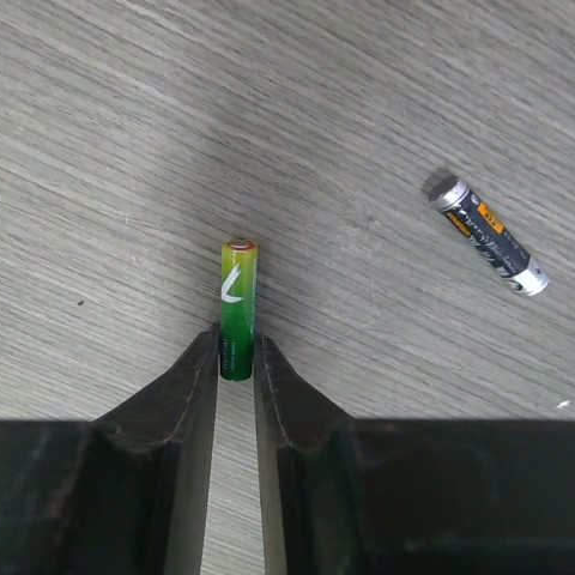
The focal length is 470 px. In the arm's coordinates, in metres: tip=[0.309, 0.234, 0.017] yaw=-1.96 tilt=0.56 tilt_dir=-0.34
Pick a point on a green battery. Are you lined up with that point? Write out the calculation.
Green battery: pixel (238, 252)
Spot straight below the gripper: (233, 343)
Error right in the image ~ 0.001 m
Error up in the image ~ 0.032 m
Image right, in the arm's axes = (cos(yaw), sin(yaw)) = (cos(-1.96), sin(-1.96)) = (-0.379, -0.925)
Image up, in the arm's axes = (-sin(yaw), cos(yaw)) = (0.925, -0.379)
Move = error right * image right + error up * image up = 0.001 * (-0.379, -0.925) + 0.032 * (0.925, -0.379) = (0.029, -0.013) m
Target = tip + move = (0.309, 0.234) + (0.029, -0.013) = (0.338, 0.221) m
Length of the move = sqrt(0.029**2 + (-0.013)**2) = 0.032 m
Lined up (within 0.02 m)? 0.032 >= 0.02, so no
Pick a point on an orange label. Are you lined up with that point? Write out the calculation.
Orange label: pixel (489, 216)
Spot straight below the gripper: (233, 343)
Error right in the image ~ 0.070 m
Error up in the image ~ 0.044 m
Image right, in the arm's axes = (cos(yaw), sin(yaw)) = (cos(-1.96), sin(-1.96)) = (-0.379, -0.925)
Image up, in the arm's axes = (-sin(yaw), cos(yaw)) = (0.925, -0.379)
Move = error right * image right + error up * image up = 0.070 * (-0.379, -0.925) + 0.044 * (0.925, -0.379) = (0.014, -0.081) m
Target = tip + move = (0.309, 0.234) + (0.014, -0.081) = (0.323, 0.153) m
Length of the move = sqrt(0.014**2 + (-0.081)**2) = 0.082 m
Lined up (within 0.02 m)? 0.082 >= 0.02, so no
